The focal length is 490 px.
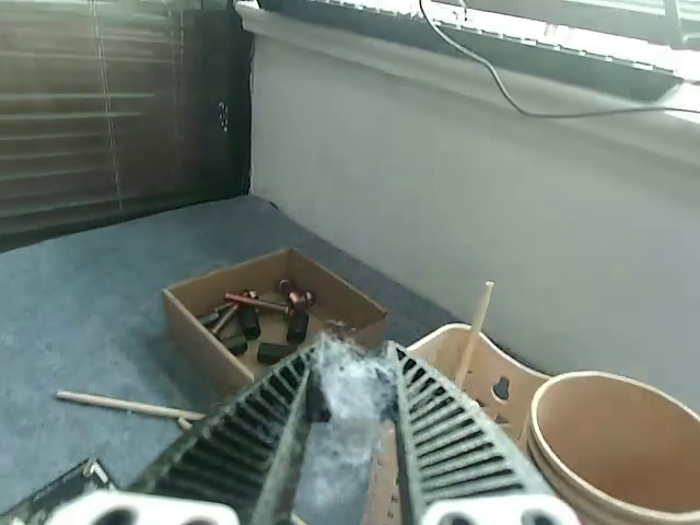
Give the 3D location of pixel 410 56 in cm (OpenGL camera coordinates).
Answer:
(4.6, 19.6, -46.9)

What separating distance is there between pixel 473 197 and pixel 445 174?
0.040 metres

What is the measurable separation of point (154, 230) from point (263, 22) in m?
0.297

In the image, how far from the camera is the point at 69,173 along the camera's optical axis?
0.616 metres

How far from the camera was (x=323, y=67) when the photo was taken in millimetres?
598

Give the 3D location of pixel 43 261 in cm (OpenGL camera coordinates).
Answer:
(-36.2, 0.1, -56.0)

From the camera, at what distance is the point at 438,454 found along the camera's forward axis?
8.9cm

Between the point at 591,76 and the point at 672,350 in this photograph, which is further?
the point at 672,350

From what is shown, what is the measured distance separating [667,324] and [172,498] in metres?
0.442

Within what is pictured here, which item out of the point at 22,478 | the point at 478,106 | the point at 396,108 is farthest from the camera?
the point at 396,108

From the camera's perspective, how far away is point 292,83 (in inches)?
25.38

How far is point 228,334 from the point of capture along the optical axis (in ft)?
1.578

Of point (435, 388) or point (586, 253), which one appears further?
point (586, 253)

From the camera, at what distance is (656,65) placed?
0.351 metres

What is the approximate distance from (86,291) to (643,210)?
0.540m

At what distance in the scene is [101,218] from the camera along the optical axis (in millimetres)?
670

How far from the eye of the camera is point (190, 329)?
0.432 metres

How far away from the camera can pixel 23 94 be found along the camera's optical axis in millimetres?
542

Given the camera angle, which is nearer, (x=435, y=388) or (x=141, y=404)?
(x=435, y=388)

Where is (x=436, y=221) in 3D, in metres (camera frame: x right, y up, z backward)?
(0.083, 0.047, -0.550)

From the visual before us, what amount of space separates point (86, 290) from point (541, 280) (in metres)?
0.470

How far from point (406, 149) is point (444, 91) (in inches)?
3.11

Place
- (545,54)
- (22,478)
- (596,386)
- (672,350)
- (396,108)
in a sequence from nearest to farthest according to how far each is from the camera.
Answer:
(596,386), (22,478), (545,54), (672,350), (396,108)
